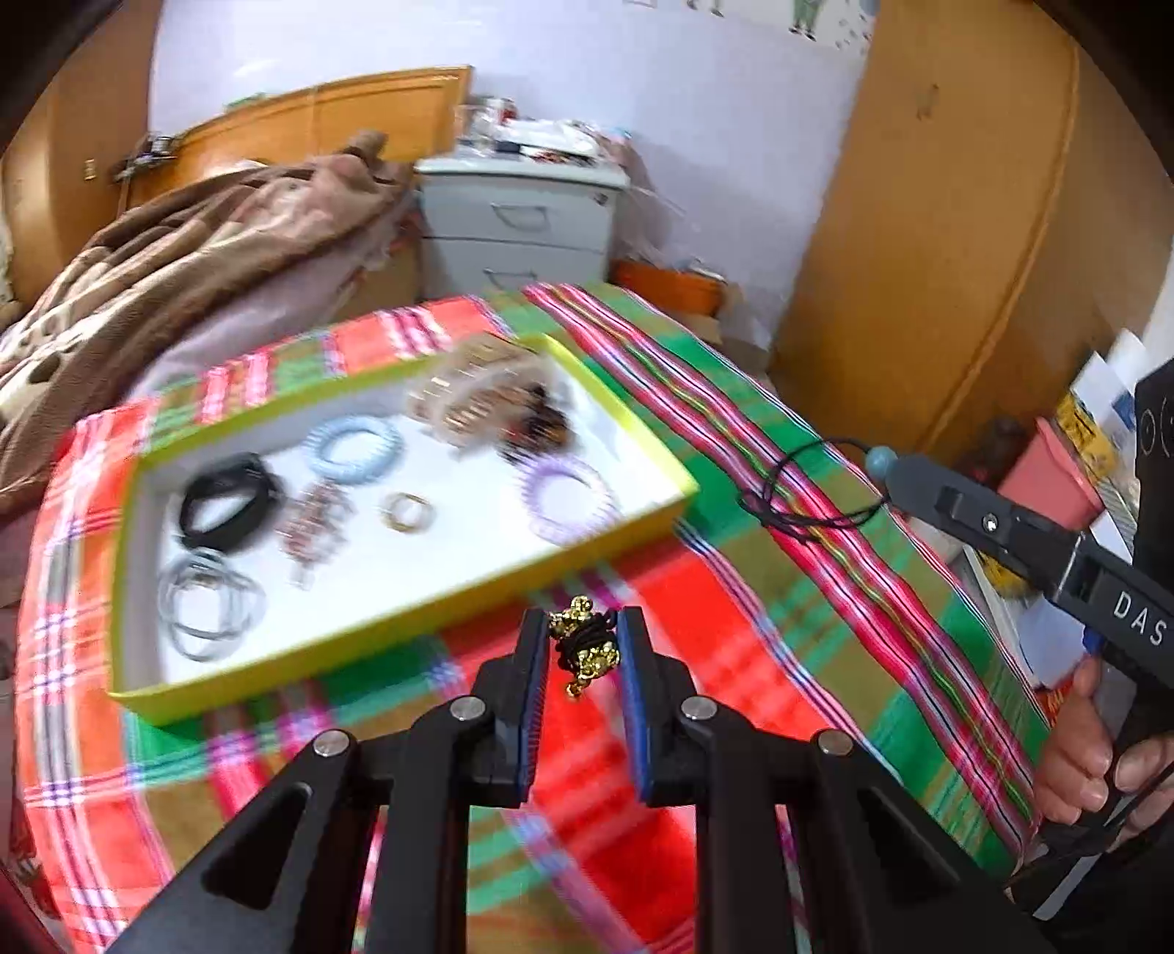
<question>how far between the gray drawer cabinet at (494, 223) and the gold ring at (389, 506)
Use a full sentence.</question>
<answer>distance from the gray drawer cabinet at (494, 223) to the gold ring at (389, 506) is roughly 75.8 cm</answer>
